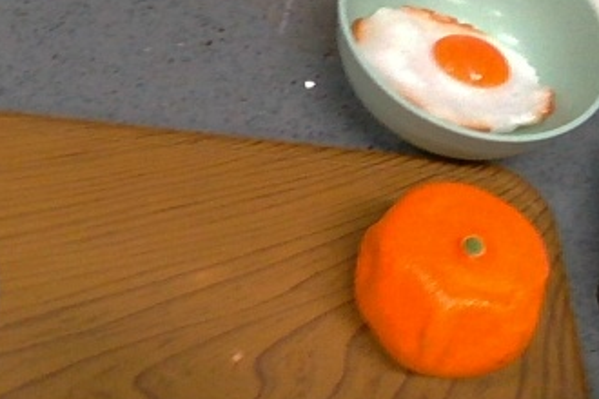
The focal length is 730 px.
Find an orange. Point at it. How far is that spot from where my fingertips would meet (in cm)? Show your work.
Where the fingertips would meet: pixel (297, 267), depth ≈ 10.2 cm
Orange: pixel (452, 265), depth ≈ 25.9 cm
Ahead = object depth − fingertip depth = 25.9 − 10.2 = 15.7 cm
Right of the fingertips ≈ 7.2 cm
Down from the fingertips ≈ 2.8 cm
Straight-line distance = √(ahead² + right² + down²) = √(15.7² + 7.2² + 2.8²) = 17.5 cm
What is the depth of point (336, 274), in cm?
31.5
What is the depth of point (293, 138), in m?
0.363
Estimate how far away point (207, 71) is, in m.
0.380
